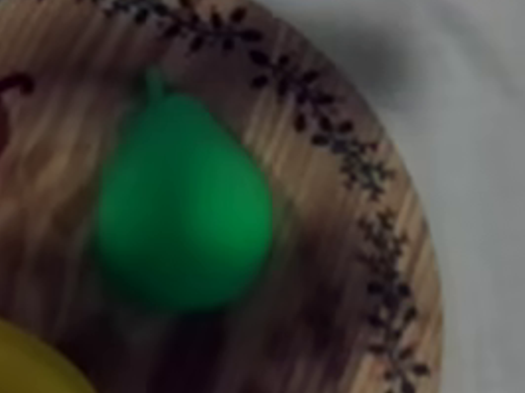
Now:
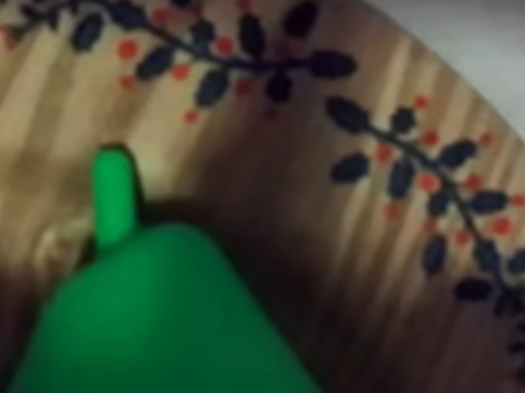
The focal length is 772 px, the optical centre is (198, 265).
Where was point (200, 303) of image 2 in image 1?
[196, 112]
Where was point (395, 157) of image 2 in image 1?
[280, 77]
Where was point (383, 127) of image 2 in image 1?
[275, 63]
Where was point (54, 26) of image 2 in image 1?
[127, 11]
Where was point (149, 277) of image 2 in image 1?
[175, 103]
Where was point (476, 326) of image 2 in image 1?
[322, 158]
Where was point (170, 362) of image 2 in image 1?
[186, 128]
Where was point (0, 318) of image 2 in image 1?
[90, 145]
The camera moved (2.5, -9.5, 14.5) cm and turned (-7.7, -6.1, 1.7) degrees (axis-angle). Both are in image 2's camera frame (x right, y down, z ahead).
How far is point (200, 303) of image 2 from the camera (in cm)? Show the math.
In image 1: (196, 112)
Lens distortion: small
With the camera's turn undone = (196, 112) rotated by (7.7, 6.1, -1.7) degrees = (274, -2)
Parallax in y = -2 − 303 = -305 px
Pixels from centre = -2 − 265 = -267 px
Depth = (focal length × move down − pixels from centre × move ahead) / parallax = (772 × (-9.5) − (-267) × 14.5) / (-305) = (-7334 − (-3871.5)) / (-305) = -3462.5 / (-305) = 11.4 cm
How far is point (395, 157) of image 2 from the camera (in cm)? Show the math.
In image 1: (280, 77)
Lens distortion: too large to triangulate
Depth by eye ≈ 13.5 cm
